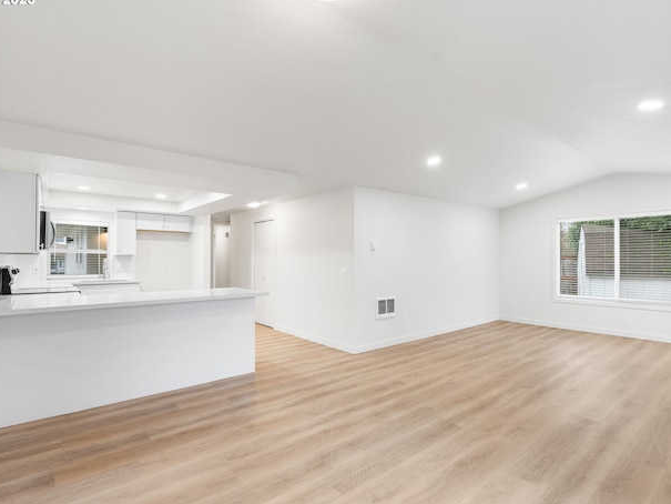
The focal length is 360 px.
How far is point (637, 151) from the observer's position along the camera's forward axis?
450 centimetres

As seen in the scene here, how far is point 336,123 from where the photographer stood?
3.29 meters

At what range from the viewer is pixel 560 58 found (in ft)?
7.80

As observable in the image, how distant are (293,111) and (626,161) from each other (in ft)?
16.4

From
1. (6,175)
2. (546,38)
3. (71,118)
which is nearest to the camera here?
(546,38)

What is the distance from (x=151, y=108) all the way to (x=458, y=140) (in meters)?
2.99

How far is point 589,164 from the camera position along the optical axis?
17.7 feet

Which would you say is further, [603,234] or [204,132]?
[603,234]

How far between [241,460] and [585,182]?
23.1 feet

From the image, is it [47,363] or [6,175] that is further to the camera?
[6,175]

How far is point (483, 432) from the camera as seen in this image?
107 inches

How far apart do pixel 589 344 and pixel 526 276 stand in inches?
77.1

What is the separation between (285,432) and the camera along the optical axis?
270 cm

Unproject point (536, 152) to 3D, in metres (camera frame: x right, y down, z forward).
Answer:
(2.60, -1.28, 4.59)

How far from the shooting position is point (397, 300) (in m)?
5.53

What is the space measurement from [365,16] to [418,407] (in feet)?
9.86

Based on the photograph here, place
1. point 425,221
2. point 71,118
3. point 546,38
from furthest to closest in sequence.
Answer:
point 425,221 > point 71,118 > point 546,38

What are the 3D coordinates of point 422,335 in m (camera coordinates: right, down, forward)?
(1.44, 1.39, 5.88)

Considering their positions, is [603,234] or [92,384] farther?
[603,234]

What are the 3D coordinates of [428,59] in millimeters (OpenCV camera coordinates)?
(645, -1330, 2469)

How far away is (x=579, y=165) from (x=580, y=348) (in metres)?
2.75

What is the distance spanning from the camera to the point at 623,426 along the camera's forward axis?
283cm

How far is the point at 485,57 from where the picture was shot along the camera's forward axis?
2.41 m
